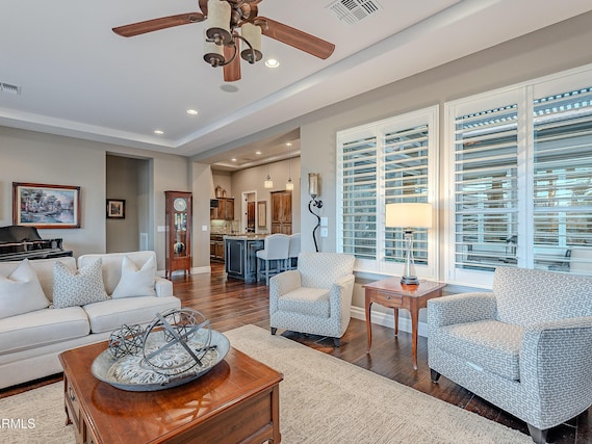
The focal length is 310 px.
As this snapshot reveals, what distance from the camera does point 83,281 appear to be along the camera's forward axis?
2.89m

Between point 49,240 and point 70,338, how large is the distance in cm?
297

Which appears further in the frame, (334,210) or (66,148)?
(66,148)

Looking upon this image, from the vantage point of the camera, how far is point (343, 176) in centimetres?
411

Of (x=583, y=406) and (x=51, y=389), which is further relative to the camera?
(x=51, y=389)

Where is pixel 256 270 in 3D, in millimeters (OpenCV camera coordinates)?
(-853, 1052, 6661)

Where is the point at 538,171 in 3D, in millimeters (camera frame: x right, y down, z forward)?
(2035, -429, 2619)

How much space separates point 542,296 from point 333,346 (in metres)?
1.79

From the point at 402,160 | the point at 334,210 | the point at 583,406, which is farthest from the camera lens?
the point at 334,210

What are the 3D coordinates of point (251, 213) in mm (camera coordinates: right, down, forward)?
(-1500, -280, 10347)

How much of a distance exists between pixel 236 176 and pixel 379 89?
7.70 meters

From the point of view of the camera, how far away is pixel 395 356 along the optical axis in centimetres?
289

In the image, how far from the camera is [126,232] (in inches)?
299

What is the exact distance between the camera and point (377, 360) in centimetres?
280

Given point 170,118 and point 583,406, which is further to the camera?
point 170,118

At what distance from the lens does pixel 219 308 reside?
175 inches

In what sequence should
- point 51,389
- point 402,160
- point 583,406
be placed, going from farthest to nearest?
point 402,160 > point 51,389 > point 583,406

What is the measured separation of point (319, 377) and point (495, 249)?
196 centimetres

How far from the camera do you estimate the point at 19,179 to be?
534 centimetres

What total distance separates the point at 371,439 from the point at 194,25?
339 cm

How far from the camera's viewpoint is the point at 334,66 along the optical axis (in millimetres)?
3410

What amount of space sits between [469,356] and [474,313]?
1.46ft

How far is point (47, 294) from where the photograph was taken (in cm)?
286
